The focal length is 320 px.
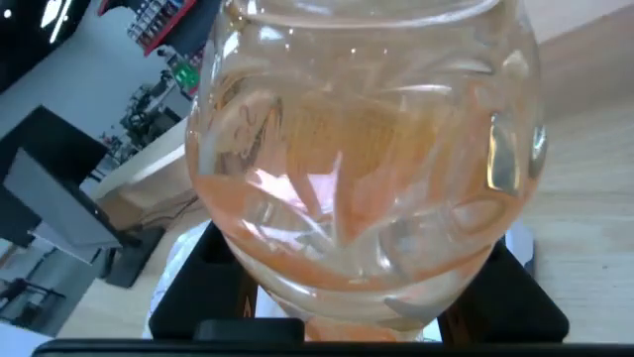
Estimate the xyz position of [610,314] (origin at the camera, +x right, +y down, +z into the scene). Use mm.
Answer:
(198, 90, 214)

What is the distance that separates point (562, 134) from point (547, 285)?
0.150 m

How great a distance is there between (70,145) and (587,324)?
11.515 ft

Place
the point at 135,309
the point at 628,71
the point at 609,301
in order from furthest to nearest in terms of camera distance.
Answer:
1. the point at 135,309
2. the point at 628,71
3. the point at 609,301

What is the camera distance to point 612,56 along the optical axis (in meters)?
0.317

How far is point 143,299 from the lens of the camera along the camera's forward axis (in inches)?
28.39

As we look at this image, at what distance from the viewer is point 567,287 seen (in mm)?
238

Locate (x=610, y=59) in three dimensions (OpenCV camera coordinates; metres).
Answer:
(0.294, -0.119, 0.317)

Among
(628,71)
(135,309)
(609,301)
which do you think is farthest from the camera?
(135,309)

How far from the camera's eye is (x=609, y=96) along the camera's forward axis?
298 mm

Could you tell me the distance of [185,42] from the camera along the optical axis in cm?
230.3

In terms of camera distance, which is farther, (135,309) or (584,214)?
(135,309)

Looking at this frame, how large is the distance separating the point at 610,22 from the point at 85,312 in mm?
1255

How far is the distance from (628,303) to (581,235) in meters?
0.054

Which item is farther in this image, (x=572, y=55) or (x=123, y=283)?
(x=123, y=283)

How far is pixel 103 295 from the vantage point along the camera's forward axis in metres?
0.916

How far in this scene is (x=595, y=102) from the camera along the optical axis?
0.304m

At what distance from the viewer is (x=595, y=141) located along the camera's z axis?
0.284 meters

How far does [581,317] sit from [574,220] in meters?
0.076

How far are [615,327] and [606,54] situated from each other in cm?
26.7

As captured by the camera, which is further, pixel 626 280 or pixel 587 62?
pixel 587 62

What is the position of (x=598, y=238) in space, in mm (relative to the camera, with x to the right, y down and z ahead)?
(215, 44, 242)

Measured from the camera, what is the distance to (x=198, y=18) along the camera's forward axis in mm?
2127
